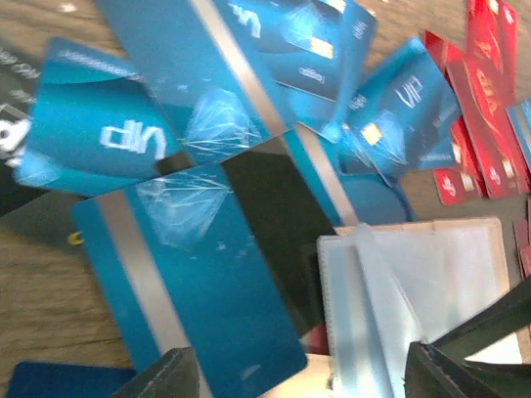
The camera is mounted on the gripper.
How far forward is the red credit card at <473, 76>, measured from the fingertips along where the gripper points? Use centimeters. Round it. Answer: around 19 cm
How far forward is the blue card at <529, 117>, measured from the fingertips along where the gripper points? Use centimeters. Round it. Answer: around 21 cm
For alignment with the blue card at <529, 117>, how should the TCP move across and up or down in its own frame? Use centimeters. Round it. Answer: right by 16 cm and up by 3 cm
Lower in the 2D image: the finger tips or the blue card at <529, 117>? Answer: the finger tips
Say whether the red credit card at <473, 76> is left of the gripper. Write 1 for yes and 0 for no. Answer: 0
